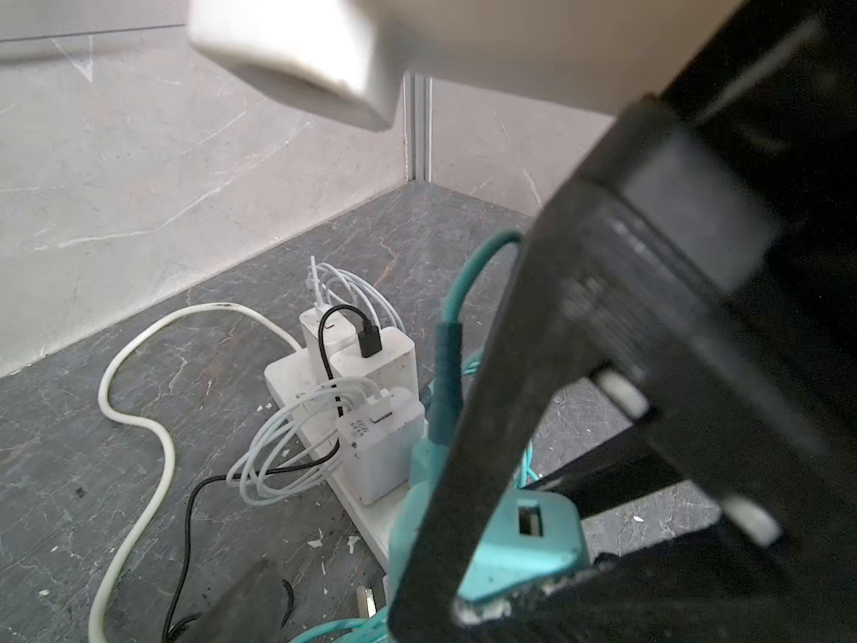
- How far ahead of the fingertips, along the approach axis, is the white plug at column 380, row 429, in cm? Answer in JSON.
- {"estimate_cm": 13.7}
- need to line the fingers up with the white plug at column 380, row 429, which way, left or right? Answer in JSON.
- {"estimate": "left"}
